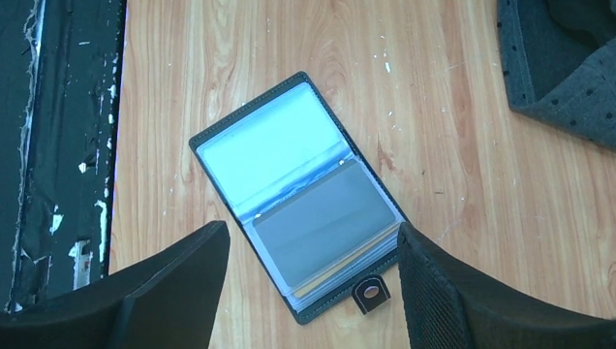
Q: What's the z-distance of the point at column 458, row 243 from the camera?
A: 11.4 in
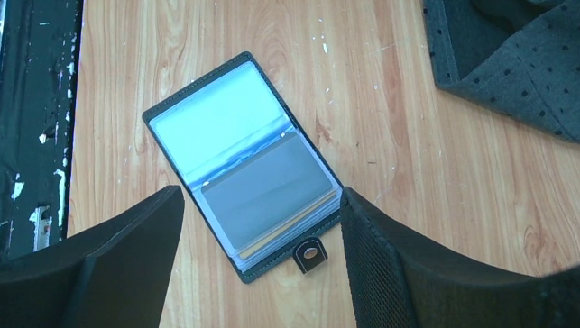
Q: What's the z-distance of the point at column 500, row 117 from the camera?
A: 12.8 in
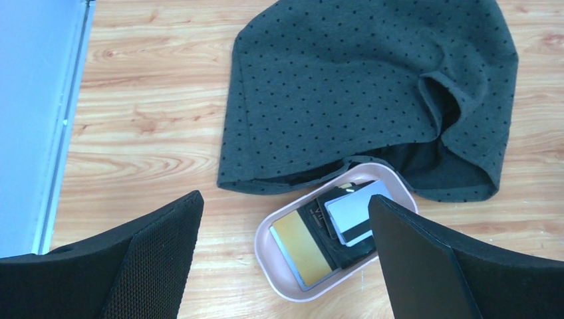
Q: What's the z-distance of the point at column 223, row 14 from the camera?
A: 18.2 in
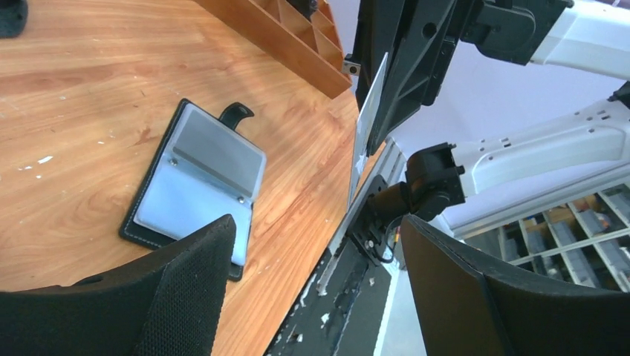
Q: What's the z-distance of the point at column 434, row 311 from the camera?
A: 4.2 in
